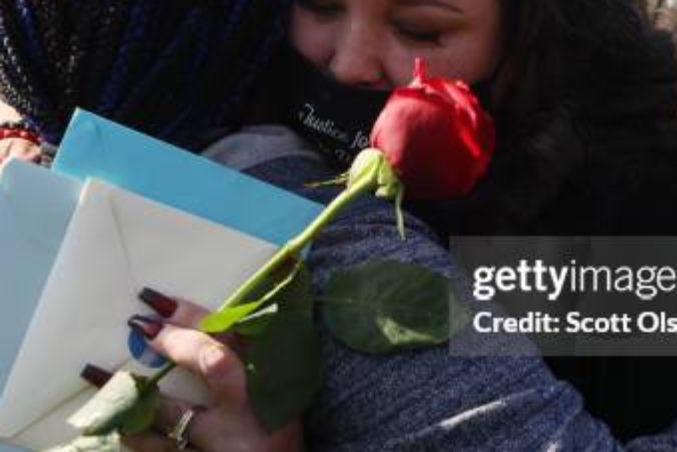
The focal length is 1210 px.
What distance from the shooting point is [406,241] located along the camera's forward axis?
1.24 metres

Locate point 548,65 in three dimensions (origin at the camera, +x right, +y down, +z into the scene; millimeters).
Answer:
(265, -203, 1518)

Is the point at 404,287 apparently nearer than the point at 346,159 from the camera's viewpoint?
Yes

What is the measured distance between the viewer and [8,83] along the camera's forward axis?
1.30 metres

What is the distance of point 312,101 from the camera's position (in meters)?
1.39

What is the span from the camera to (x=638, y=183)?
148 centimetres

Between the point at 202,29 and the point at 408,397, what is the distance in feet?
1.45

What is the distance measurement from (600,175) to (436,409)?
1.46 feet

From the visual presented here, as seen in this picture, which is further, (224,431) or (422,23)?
(422,23)

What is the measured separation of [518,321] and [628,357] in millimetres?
164

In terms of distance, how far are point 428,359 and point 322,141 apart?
31 cm

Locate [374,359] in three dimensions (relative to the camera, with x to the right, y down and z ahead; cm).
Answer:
(4, 13, 119)

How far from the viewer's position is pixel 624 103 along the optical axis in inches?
61.0

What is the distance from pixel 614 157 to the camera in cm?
148

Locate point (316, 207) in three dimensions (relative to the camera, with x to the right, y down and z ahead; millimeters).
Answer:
(-22, -19, 1230)

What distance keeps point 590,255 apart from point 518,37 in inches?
11.2

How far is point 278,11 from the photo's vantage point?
1.39 m

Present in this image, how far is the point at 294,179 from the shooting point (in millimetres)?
1305

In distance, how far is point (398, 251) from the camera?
1219 millimetres

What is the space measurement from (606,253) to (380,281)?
0.42 meters

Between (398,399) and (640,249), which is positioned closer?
(398,399)
